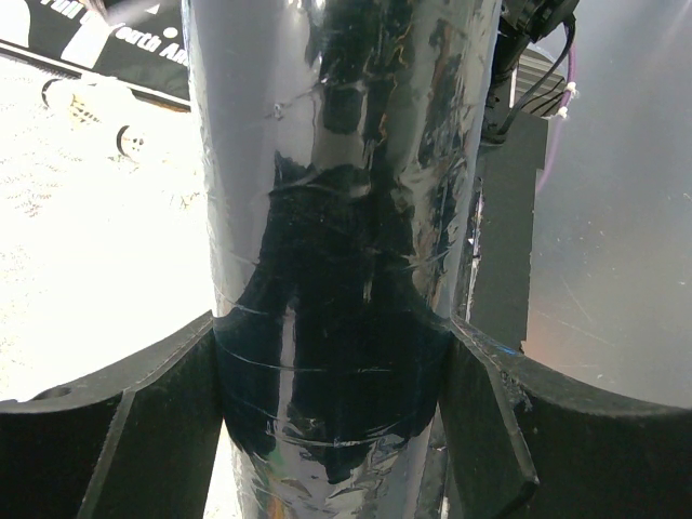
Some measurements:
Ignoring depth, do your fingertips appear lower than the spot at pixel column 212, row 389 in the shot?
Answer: no
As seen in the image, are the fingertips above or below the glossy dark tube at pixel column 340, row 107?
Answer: below
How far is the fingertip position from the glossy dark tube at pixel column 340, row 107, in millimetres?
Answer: 89 millimetres
